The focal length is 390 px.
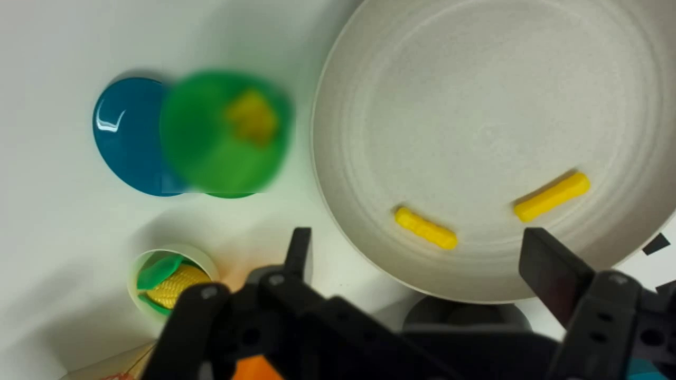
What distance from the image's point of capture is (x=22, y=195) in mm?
358

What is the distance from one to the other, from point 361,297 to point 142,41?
0.274 meters

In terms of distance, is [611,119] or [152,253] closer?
[611,119]

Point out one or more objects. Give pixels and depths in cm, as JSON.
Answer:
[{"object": "plate", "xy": [486, 116], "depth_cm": 27.5}]

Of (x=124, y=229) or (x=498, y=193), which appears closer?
(x=498, y=193)

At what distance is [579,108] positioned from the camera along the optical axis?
0.873ft

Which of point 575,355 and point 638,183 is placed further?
point 638,183

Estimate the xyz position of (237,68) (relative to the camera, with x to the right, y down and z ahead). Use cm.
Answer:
(-7.6, -9.2, 29.0)

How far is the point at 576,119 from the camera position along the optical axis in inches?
10.59

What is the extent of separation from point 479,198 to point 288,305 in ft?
0.761

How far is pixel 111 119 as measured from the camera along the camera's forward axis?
30.9 centimetres

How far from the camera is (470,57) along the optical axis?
10.29 inches

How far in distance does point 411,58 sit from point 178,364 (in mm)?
238

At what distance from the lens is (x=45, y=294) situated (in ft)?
1.324

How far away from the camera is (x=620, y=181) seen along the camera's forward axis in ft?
0.915

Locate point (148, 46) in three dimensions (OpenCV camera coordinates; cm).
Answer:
(-14.3, -10.9, 29.1)

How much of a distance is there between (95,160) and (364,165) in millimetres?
231

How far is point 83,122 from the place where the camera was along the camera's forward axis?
1.054ft
